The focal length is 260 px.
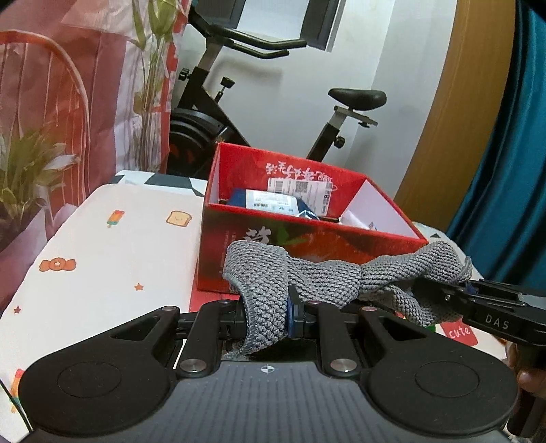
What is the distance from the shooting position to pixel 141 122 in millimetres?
565

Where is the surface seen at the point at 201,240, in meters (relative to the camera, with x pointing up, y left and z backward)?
(-0.011, 0.070, -0.263)

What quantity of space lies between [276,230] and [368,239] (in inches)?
4.38

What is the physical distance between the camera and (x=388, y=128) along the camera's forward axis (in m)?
0.95

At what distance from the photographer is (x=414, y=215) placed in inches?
33.13

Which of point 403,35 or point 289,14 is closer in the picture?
point 403,35

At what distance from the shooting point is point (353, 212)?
0.49 meters

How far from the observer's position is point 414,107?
2.525 feet

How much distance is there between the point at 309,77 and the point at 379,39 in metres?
0.46

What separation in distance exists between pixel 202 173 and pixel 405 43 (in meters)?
1.09

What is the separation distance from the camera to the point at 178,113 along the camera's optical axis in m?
0.86

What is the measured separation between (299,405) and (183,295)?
27.7 centimetres

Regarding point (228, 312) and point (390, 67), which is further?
point (390, 67)

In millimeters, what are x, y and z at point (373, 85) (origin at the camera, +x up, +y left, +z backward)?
(732, -537, -1067)

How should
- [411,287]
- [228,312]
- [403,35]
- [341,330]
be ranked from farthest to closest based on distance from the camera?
[403,35]
[411,287]
[228,312]
[341,330]

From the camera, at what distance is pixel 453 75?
54.4 cm

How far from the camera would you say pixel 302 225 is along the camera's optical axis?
26.4cm

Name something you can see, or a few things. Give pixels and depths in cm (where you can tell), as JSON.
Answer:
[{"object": "exercise bike", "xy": [200, 97], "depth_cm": 84.8}, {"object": "white cartoon-print cover", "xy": [113, 245], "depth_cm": 32.4}, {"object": "grey knitted cloth", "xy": [317, 276], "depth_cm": 14.5}, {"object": "teal curtain", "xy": [505, 187]}, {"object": "open red box", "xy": [307, 235], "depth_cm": 27.2}]
